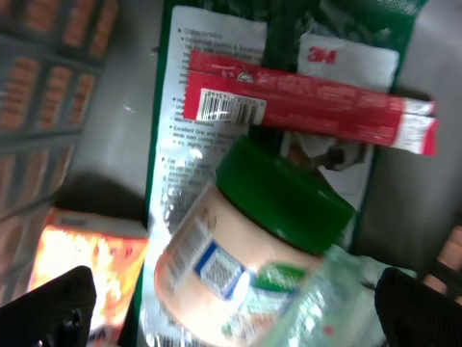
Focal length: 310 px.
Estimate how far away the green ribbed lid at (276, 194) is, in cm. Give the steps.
Physical size ≈ 6.0 cm
Edge pixels: (221, 163), (342, 232)
Size in the image = √((342 − 221)² + (232 − 163)²) = 139 px
Distance = focal length × physical size / size in the image = 310 × 6.0 / 139 = 13.4 cm
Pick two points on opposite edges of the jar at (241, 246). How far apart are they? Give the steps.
Physical size ≈ 5.8 cm
Edge pixels: (191, 210), (298, 286)
Size in the image = √((298 − 191)² + (286 − 210)²) = 131 px
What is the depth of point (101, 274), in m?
0.165
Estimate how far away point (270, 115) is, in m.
0.161
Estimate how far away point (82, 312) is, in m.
0.094
